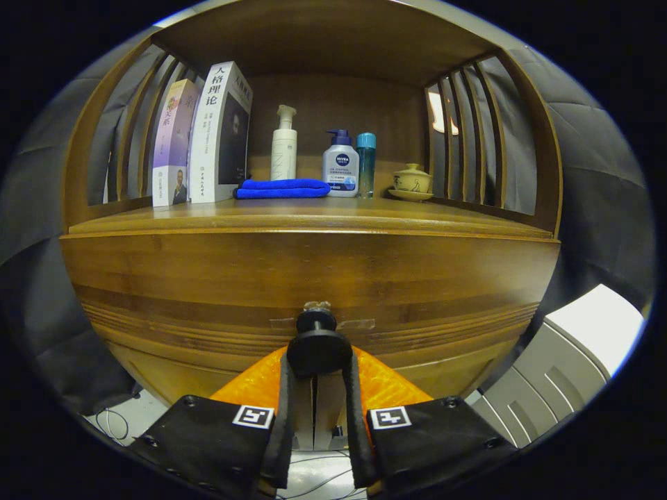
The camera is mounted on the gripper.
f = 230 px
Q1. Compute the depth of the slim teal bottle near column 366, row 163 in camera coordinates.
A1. I'd say 38.6 cm.

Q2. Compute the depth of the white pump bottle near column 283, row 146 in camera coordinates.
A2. I'd say 34.2 cm.

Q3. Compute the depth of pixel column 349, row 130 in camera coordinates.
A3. I'd say 44.8 cm.

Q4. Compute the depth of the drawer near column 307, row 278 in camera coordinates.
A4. I'd say 14.3 cm.

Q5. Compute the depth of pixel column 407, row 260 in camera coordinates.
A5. I'd say 14.7 cm.

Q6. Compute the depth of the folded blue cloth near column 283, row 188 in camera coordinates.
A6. I'd say 31.4 cm.

